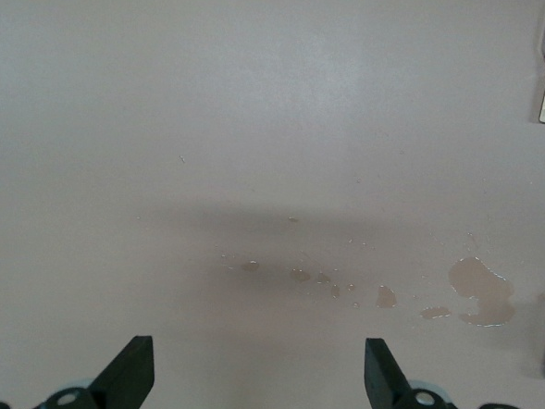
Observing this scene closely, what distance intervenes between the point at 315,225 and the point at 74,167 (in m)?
0.361

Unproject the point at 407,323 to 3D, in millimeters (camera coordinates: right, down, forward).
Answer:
(207, 182, 539)

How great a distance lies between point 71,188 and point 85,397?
49.7 centimetres

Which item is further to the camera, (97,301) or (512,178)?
(97,301)

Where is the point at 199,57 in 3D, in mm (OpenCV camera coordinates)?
(-98, -198, 488)

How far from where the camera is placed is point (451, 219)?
0.506 m

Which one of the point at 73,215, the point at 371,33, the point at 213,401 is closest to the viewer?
the point at 371,33

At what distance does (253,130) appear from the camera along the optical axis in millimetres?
501

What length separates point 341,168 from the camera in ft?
1.651

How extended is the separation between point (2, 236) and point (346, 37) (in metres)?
0.583

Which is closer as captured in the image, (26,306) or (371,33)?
(371,33)

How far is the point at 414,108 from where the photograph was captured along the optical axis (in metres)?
0.483

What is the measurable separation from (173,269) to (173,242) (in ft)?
0.139

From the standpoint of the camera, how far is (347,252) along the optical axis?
525 mm

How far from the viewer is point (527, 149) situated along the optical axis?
483mm

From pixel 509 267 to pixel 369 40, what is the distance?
38.4 cm

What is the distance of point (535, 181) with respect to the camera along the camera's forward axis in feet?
1.607

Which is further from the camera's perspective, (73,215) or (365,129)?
(73,215)

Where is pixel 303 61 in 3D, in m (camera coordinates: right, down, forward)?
(0.042, -0.191, 0.481)

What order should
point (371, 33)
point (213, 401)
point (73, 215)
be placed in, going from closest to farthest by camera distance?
point (371, 33)
point (73, 215)
point (213, 401)

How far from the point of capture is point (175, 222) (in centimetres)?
53.3

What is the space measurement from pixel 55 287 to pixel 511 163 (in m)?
0.703

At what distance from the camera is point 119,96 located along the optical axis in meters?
0.505
